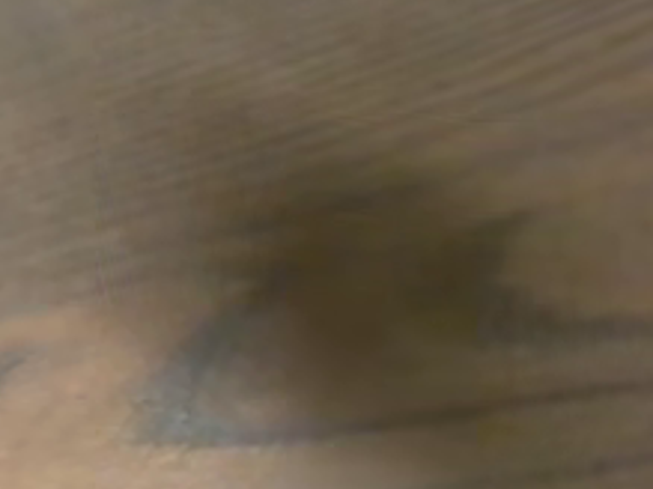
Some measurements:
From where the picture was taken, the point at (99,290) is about 30.5 centimeters away.
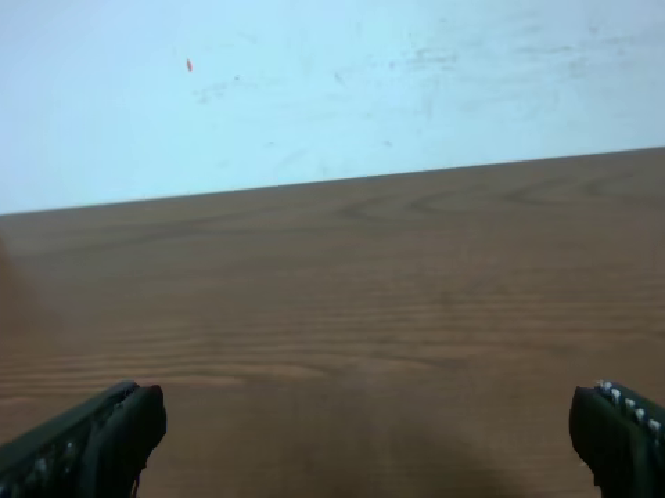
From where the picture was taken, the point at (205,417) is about 31.2 centimeters away.
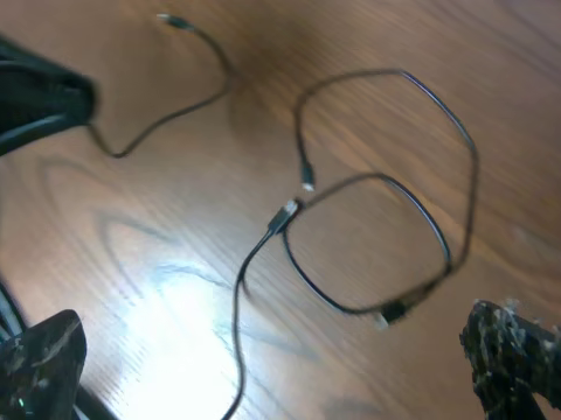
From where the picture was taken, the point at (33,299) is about 44.8 centimeters away.
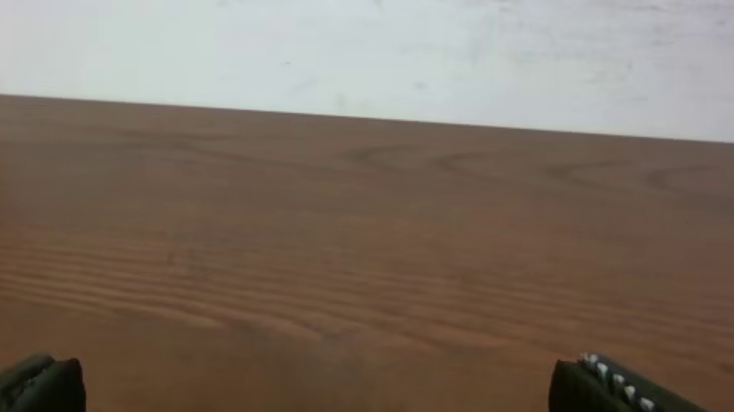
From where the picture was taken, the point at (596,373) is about 8.9 centimeters away.
